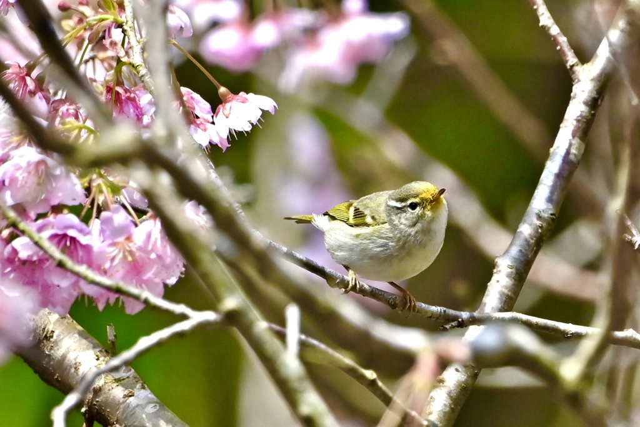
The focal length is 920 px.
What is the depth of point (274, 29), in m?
0.544
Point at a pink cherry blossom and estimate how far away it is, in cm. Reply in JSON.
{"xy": [134, 256], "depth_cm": 35.2}
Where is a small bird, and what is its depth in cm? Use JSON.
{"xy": [385, 234], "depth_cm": 47.3}
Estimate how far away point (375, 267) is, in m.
0.465
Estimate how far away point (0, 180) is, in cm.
34.1
